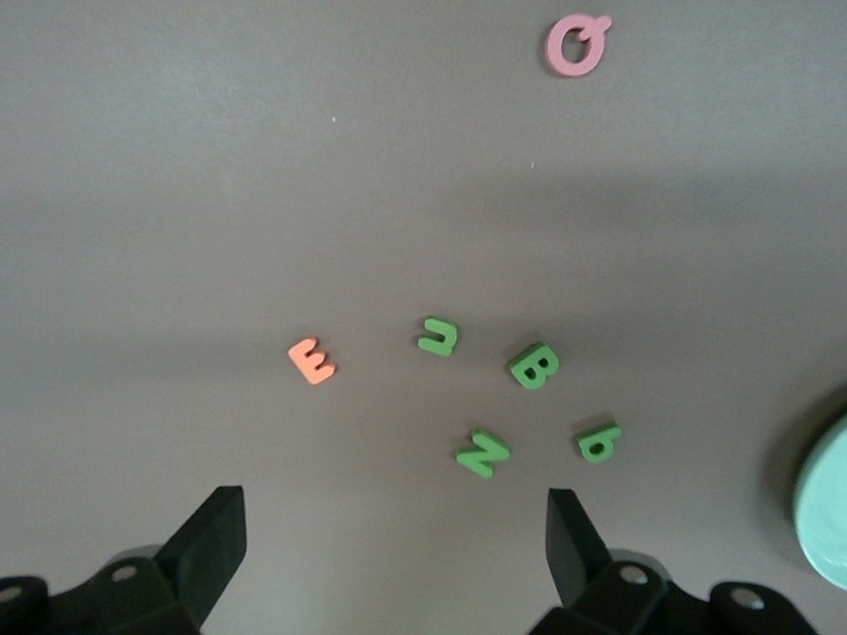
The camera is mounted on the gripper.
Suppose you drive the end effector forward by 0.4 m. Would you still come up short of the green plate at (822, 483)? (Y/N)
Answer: N
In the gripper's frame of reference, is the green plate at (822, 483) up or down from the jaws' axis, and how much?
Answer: down: 0.085 m
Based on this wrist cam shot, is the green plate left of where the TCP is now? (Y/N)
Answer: N
